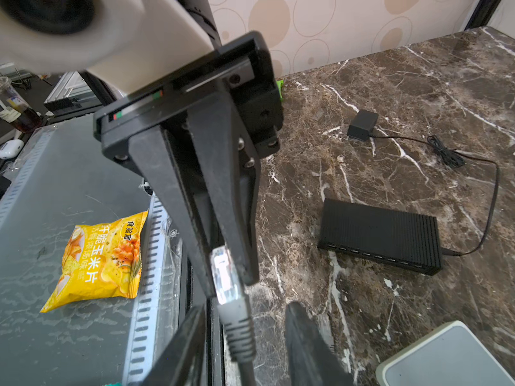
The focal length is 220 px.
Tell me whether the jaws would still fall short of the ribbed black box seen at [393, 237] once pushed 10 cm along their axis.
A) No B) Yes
B)
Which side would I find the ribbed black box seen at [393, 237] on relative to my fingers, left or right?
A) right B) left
A)
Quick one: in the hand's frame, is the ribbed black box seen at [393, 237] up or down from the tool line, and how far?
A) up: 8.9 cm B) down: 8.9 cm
B)
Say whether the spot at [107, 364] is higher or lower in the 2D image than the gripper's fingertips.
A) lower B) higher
A)
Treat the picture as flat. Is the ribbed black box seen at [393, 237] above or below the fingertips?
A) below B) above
B)
